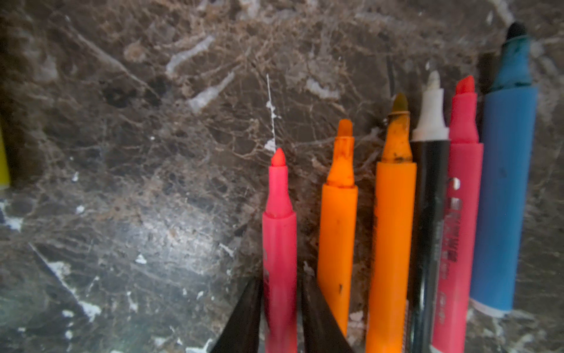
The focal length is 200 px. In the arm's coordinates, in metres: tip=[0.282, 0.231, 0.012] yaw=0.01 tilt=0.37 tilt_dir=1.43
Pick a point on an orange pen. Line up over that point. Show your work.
Orange pen: at (339, 194)
Spot straight below the gripper: (282, 288)
Error right in the image ≈ 0.022 m
Error up in the image ≈ 0.045 m
Image right, in the arm's axes = (cos(yaw), sin(yaw)) = (cos(0.01), sin(0.01)) = (1.000, 0.010)
Image up, in the arm's axes = (-sin(yaw), cos(yaw)) = (-0.010, 1.000)
Move = error right × image right + error up × image up = 0.022 × (1.000, 0.010) + 0.045 × (-0.010, 1.000) = (0.022, 0.045) m
Target = tip + move = (0.282, 0.231) + (0.022, 0.045) = (0.304, 0.276) m
Distance to move = √(0.022² + 0.045²) = 0.050 m
Lined up to begin with (within 0.02 m)? 0.050 ≥ 0.02, so no
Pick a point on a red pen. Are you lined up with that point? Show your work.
Red pen: at (279, 216)
Spot straight below the gripper: (282, 288)
Error right in the image ≈ -0.003 m
Error up in the image ≈ 0.037 m
Image right, in the arm's axes = (cos(yaw), sin(yaw)) = (cos(0.01), sin(0.01)) = (1.000, 0.010)
Image up, in the arm's axes = (-sin(yaw), cos(yaw)) = (-0.010, 1.000)
Move = error right × image right + error up × image up = -0.003 × (1.000, 0.010) + 0.037 × (-0.010, 1.000) = (-0.003, 0.037) m
Target = tip + move = (0.282, 0.231) + (-0.003, 0.037) = (0.279, 0.268) m
Distance to move = √((-0.003)² + 0.037²) = 0.037 m
Lined up (within 0.02 m)? 0.037 ≥ 0.02, so no
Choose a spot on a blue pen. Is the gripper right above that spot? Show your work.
Blue pen: at (510, 104)
Spot straight below the gripper: (282, 288)
Error right in the image ≈ 0.095 m
Error up in the image ≈ 0.080 m
Image right, in the arm's axes = (cos(yaw), sin(yaw)) = (cos(0.01), sin(0.01)) = (1.000, 0.010)
Image up, in the arm's axes = (-sin(yaw), cos(yaw)) = (-0.010, 1.000)
Move = error right × image right + error up × image up = 0.095 × (1.000, 0.010) + 0.080 × (-0.010, 1.000) = (0.094, 0.081) m
Target = tip + move = (0.282, 0.231) + (0.094, 0.081) = (0.376, 0.312) m
Distance to move = √(0.094² + 0.081²) = 0.124 m
Lined up (within 0.02 m)? 0.124 ≥ 0.02, so no
